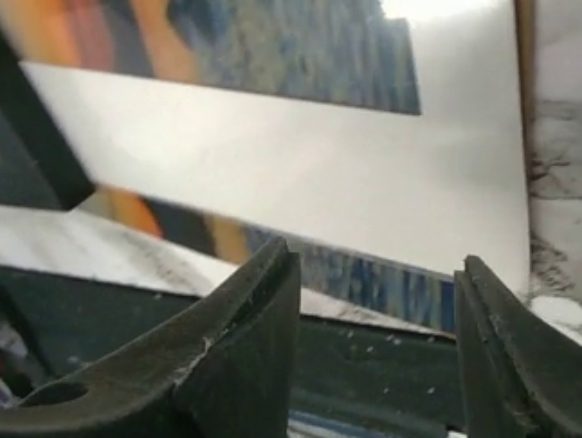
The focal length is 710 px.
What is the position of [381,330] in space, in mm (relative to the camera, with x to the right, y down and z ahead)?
(31, 38, 242)

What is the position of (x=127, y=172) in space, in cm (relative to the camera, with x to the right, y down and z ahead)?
(-5.9, -1.7, 26.9)

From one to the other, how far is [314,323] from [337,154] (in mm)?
86

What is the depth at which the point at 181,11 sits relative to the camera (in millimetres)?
198

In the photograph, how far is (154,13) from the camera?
0.205m

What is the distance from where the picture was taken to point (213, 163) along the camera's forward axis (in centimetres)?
23.4

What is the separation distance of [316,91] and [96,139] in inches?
4.33

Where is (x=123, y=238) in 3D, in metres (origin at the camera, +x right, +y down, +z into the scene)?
(-0.068, 0.008, 0.306)

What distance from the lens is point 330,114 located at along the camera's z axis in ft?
0.620

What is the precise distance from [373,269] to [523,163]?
0.235 ft

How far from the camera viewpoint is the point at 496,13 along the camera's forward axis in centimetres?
14.2

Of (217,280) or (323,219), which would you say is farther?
(217,280)

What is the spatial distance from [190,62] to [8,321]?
283 millimetres

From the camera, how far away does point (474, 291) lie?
118 mm

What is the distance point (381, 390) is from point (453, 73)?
0.144 m

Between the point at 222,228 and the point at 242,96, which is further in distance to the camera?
the point at 222,228

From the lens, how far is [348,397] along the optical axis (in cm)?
28.3

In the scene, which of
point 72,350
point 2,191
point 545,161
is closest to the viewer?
point 545,161

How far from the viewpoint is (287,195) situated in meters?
0.223

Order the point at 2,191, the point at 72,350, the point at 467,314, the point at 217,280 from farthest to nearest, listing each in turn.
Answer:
the point at 72,350 → the point at 2,191 → the point at 217,280 → the point at 467,314

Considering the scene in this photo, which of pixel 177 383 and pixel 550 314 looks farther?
pixel 550 314

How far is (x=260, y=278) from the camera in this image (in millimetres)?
131

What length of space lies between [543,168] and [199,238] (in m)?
0.145
